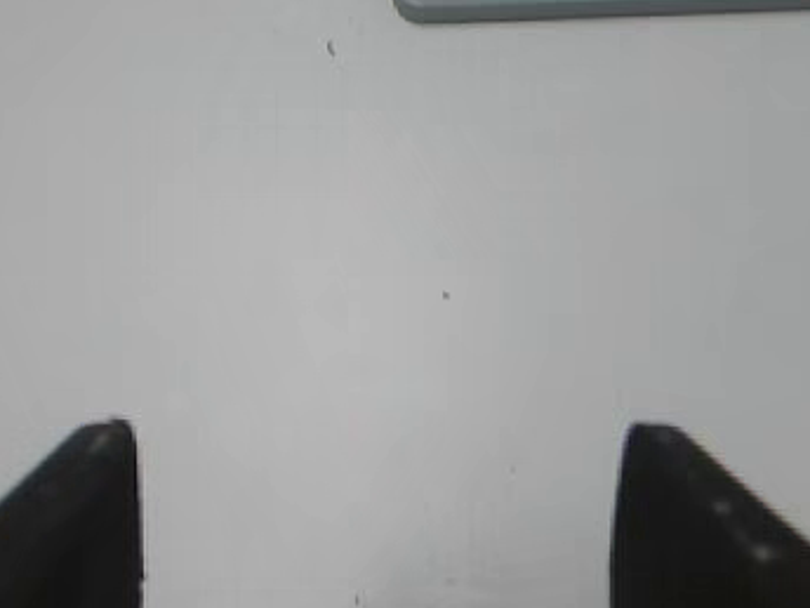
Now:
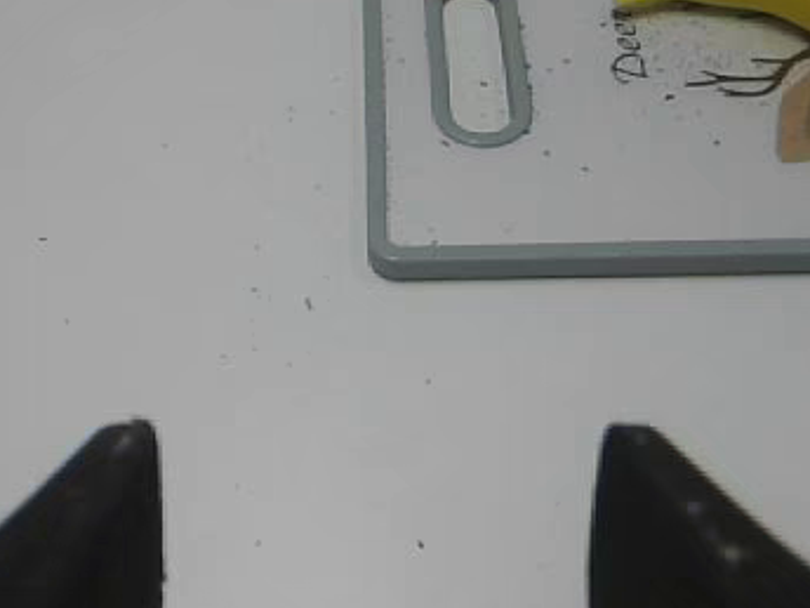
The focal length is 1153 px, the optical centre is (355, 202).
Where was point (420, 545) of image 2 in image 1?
[445, 309]
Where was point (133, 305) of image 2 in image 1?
[147, 57]
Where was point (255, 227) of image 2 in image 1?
out of view
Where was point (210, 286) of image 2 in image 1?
[226, 35]
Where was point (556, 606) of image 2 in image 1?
[577, 368]
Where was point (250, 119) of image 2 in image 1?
out of view
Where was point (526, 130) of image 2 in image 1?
out of view
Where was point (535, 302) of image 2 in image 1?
[569, 50]
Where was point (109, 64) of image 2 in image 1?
out of view
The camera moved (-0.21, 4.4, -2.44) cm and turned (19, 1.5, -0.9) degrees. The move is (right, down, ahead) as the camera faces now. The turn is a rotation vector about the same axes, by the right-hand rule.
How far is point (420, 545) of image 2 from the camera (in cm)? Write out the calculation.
Match in image 1: (445, 309)
Lens distortion: small
With the camera's turn undone = (445, 309) rotated by (-19, -1.5, 0.9) degrees = (416, 723)
Shift in y = 723 − 545 = 178 px
Pixels from centre = 723 − 202 = 521 px
Depth = (focal length × move down − pixels from centre × move ahead) ÷ shift = (1153 × 4.4 − 521 × (-2.44)) ÷ 178 = (5073.2 − (-1271.24)) ÷ 178 = 6344.44 ÷ 178 = 35.6 cm
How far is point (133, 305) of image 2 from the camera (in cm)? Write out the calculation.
Match in image 1: (147, 57)
Lens distortion: small
With the camera's turn undone = (147, 57) rotated by (-19, -1.5, 0.9) degrees = (112, 440)
Shift in y = 440 − 305 = 135 px
Pixels from centre = 440 − 202 = 238 px
Depth = (focal length × move down − pixels from centre × move ahead) ÷ shift = (1153 × 4.4 − 238 × (-2.44)) ÷ 135 = (5073.2 − (-580.72)) ÷ 135 = 5653.92 ÷ 135 = 41.9 cm
